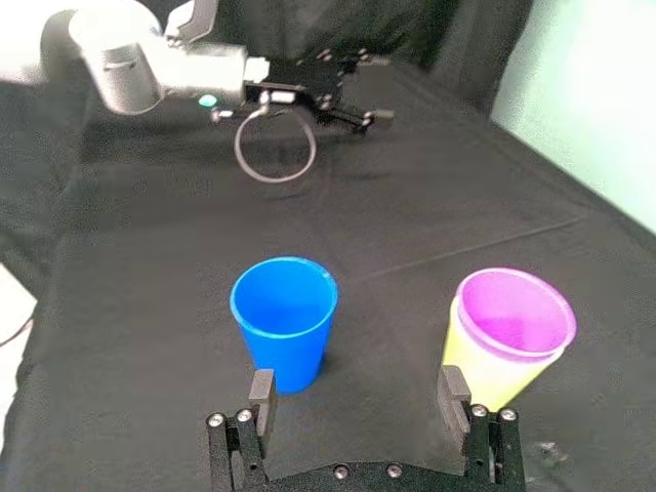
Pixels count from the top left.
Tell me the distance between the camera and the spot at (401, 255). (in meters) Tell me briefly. Maybe 0.396 metres.
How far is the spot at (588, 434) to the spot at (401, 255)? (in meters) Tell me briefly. Roughly 0.203 metres.
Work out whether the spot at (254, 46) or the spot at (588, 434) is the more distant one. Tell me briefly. The farther one is the spot at (254, 46).
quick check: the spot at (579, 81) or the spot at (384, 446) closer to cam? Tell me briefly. The spot at (384, 446), it seems.
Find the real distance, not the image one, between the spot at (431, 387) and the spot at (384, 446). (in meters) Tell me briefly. 0.057 metres
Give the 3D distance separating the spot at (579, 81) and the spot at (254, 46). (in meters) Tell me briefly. About 0.630 metres apart.
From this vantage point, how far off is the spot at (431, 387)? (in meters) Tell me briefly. The spot at (431, 387) sits about 0.293 metres away.
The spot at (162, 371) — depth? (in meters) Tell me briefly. The spot at (162, 371) sits about 0.293 metres away.
